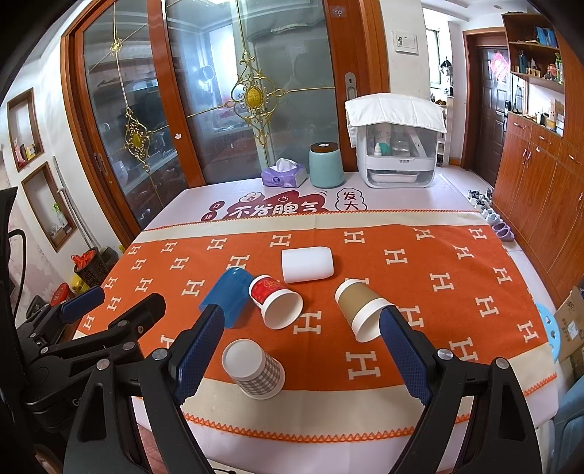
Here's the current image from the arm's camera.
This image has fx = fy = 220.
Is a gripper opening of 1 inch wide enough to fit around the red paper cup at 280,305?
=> no
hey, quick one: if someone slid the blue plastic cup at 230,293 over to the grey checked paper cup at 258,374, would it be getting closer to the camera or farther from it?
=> closer
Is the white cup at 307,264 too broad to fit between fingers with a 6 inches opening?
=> no
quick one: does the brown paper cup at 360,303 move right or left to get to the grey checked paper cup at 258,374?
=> left
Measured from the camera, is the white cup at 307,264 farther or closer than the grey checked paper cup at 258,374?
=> farther
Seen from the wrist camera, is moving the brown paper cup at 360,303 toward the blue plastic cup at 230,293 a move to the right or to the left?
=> left
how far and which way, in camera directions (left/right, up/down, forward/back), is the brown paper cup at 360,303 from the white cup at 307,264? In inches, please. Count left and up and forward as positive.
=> [-3, -2, -4]
